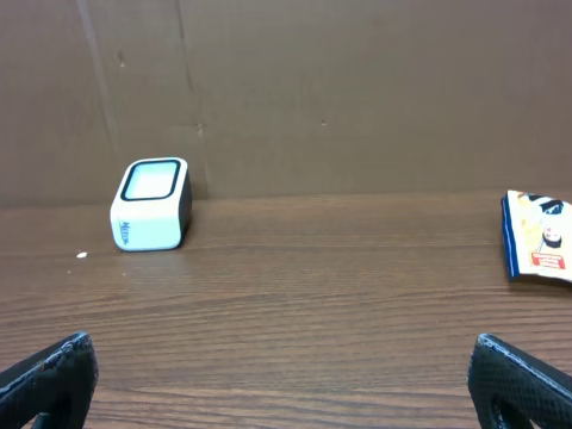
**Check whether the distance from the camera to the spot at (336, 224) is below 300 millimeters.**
nope

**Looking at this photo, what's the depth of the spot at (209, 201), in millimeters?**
It's 640 millimeters away.

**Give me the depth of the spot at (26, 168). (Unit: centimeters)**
65.2 centimeters.

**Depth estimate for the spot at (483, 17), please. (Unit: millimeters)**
It's 520 millimeters away.

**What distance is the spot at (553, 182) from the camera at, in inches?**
I'd say 24.1 inches.

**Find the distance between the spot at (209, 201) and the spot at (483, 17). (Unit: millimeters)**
That's roughly 479 millimeters.

